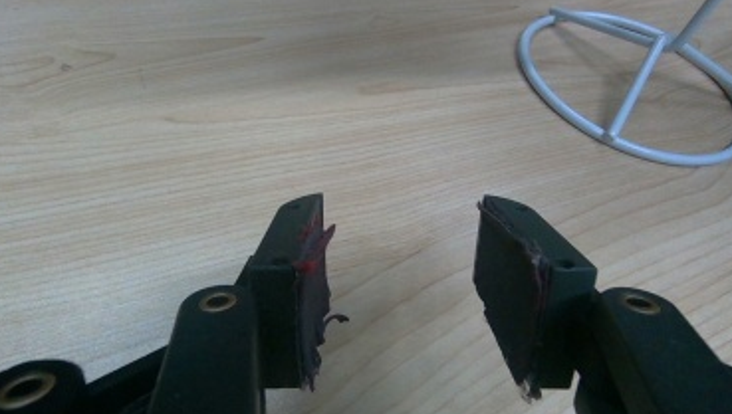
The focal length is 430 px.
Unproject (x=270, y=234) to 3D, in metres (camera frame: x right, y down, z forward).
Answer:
(-0.019, 0.006, 0.084)

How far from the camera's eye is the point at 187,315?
2.63 inches

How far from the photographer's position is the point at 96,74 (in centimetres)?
19.3

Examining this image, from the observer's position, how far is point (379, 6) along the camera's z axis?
0.867 ft

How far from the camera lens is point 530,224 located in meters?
0.09

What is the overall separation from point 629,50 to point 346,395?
0.28 meters

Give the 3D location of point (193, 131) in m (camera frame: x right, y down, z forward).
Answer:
(-0.073, -0.032, 0.181)

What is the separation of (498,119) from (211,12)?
16.4 cm

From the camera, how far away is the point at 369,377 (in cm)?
13.2

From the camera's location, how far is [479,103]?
222mm

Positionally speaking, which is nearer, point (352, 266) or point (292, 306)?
point (292, 306)

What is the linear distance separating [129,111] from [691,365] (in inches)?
7.91

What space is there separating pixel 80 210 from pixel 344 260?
0.10 m

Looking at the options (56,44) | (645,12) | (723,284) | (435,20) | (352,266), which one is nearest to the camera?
(352,266)

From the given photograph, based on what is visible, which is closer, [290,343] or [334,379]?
[290,343]

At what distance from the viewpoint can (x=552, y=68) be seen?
0.25 meters

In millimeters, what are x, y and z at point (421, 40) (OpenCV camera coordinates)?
(32, -96, 250)

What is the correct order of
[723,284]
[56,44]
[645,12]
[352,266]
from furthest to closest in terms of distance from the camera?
1. [645,12]
2. [56,44]
3. [723,284]
4. [352,266]

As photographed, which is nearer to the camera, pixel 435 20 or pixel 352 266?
pixel 352 266

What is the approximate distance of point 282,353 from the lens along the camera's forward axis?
3.01 inches

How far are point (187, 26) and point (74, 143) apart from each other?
0.299 feet

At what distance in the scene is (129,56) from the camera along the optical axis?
20.3cm

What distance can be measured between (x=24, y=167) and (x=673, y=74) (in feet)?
1.13
